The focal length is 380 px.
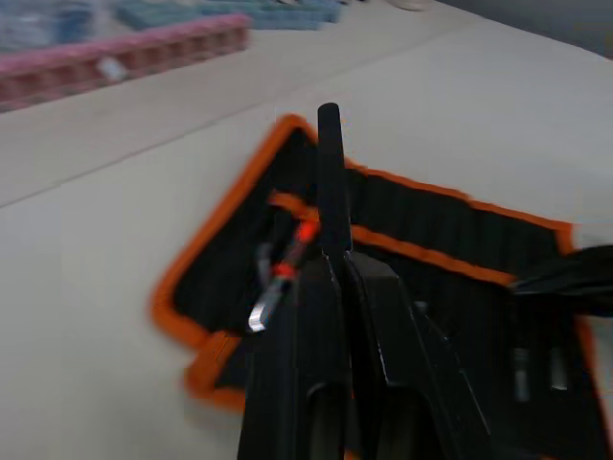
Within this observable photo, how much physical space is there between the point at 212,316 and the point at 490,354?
0.123 meters

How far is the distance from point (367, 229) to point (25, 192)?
192 millimetres

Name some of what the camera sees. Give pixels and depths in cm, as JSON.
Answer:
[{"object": "slim black tweezers", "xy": [329, 172], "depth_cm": 12.2}]

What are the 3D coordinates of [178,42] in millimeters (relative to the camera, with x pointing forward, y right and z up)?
(326, -109, 161)

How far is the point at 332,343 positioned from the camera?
0.062 metres

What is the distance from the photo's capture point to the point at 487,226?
22.0cm

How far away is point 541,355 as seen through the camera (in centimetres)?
16.6

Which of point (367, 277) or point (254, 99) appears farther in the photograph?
point (254, 99)

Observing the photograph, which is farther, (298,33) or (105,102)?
(298,33)

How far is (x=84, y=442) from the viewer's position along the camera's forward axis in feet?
0.409

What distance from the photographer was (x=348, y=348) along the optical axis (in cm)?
6.2

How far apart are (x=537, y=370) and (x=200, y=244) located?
163 millimetres

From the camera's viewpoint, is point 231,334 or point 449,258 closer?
point 231,334

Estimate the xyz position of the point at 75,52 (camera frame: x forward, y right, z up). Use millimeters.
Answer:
(280, -172, 131)

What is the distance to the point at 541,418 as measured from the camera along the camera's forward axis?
0.148m

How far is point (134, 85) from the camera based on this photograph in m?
0.303

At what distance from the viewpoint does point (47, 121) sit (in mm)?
259

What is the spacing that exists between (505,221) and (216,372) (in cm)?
18.2
